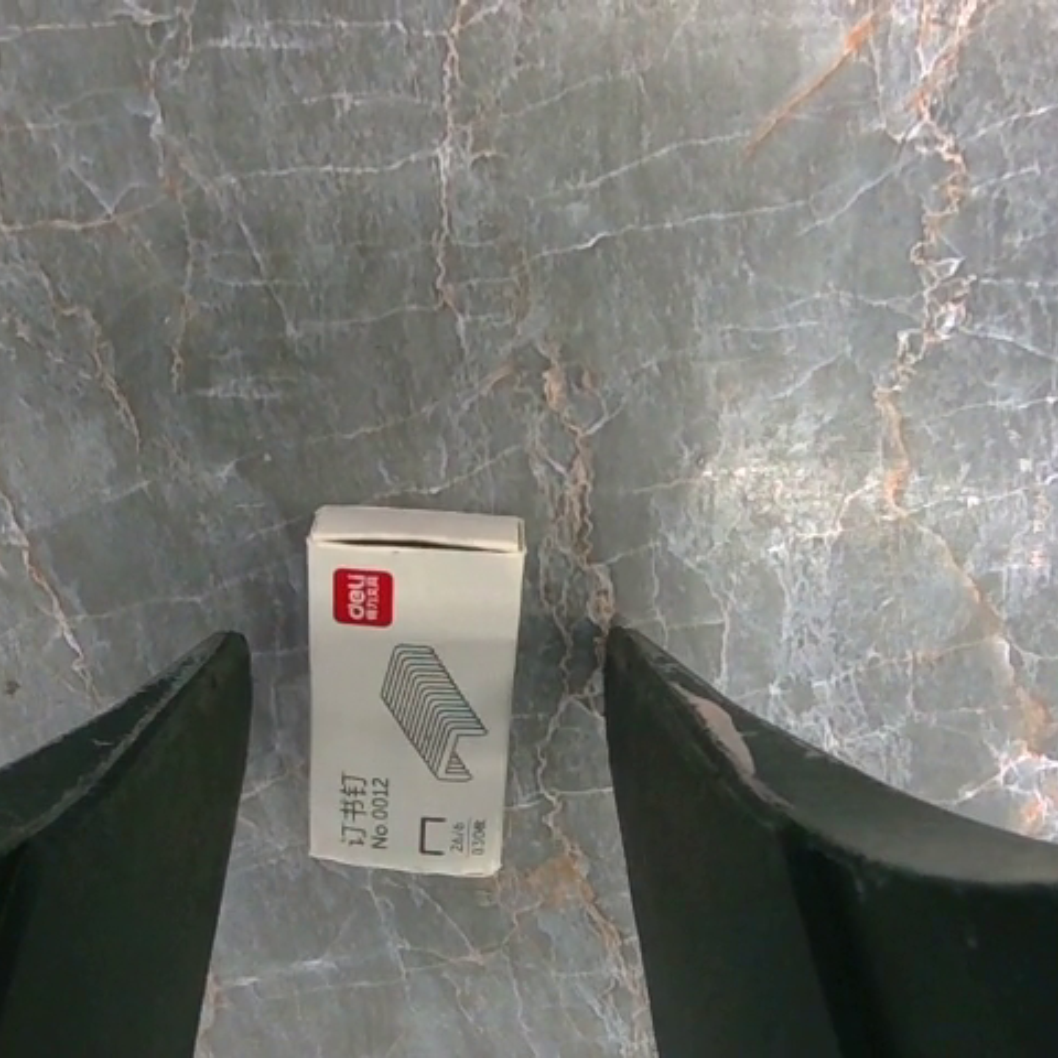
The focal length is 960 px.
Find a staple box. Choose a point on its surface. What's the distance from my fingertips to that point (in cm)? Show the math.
Where the fingertips would meet: pixel (423, 651), depth ≈ 14.9 cm
Staple box: pixel (417, 571), depth ≈ 13.2 cm
Ahead = object depth − fingertip depth = 13.2 − 14.9 = -1.7 cm
Right of the fingertips ≈ -0.1 cm
Down from the fingertips ≈ -1.3 cm
Distance = √(ahead² + right² + down²) = √((-1.7)² + (-0.1)² + (-1.3)²) = 2.1 cm
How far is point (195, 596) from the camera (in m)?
0.154
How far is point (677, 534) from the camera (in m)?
0.144
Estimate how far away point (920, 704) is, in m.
0.150
